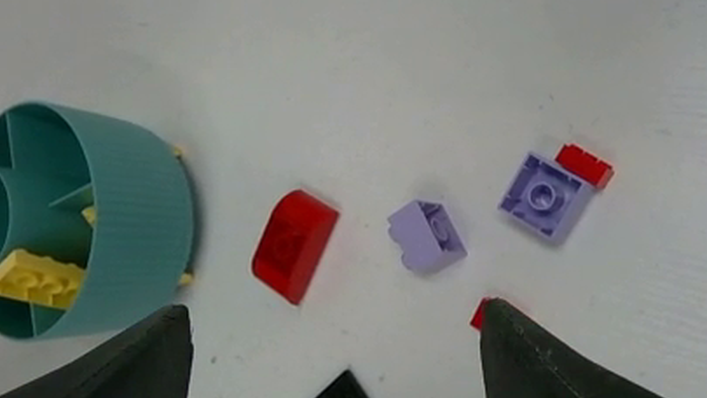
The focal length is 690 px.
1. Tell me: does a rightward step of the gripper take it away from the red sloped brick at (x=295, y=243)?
Yep.
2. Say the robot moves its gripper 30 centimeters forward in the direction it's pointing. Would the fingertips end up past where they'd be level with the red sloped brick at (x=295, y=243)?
Yep.
